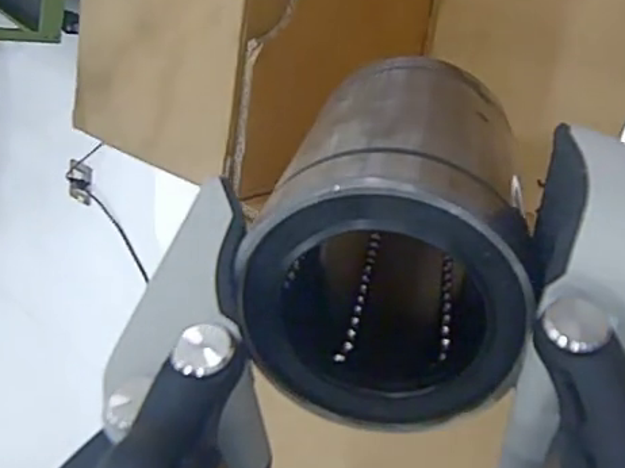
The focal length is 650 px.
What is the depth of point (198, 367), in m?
0.084
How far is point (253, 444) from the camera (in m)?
0.092
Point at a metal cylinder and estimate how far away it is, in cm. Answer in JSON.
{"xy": [387, 275], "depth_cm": 12.5}
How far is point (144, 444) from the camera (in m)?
0.075
